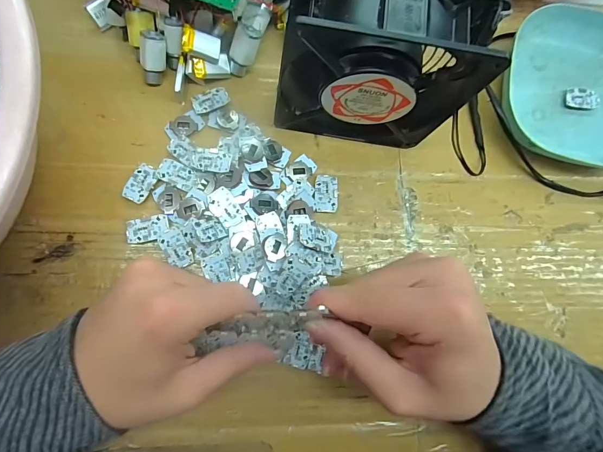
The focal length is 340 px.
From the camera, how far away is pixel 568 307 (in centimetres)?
29.2

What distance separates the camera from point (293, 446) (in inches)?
9.54

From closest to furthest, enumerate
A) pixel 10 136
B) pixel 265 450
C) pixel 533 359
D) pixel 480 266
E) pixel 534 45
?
pixel 10 136 → pixel 533 359 → pixel 265 450 → pixel 480 266 → pixel 534 45

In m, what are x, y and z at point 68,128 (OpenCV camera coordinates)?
(-0.181, -0.076, 0.251)

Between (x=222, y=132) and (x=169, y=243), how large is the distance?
0.316ft

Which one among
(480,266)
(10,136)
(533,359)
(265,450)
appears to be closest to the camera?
(10,136)

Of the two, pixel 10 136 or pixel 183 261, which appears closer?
pixel 10 136

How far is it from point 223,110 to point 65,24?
14.6cm

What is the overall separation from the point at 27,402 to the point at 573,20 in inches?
19.01

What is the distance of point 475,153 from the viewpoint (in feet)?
1.000

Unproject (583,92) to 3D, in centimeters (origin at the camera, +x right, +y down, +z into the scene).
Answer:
(24.8, -12.0, 31.8)

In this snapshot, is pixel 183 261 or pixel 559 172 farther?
pixel 559 172

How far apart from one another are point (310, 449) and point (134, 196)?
0.717 ft

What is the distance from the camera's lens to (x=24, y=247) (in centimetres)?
23.1

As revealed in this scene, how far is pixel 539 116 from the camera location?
0.319 metres

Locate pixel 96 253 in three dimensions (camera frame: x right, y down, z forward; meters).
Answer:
(-0.150, 0.020, 0.242)

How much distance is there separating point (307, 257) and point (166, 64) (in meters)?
0.189

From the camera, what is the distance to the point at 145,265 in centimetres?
17.5

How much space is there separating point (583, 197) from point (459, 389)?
24.1cm

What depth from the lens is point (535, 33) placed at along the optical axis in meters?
0.319

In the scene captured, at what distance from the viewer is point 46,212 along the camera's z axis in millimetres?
239

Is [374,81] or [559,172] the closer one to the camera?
[374,81]

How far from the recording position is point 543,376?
196 millimetres
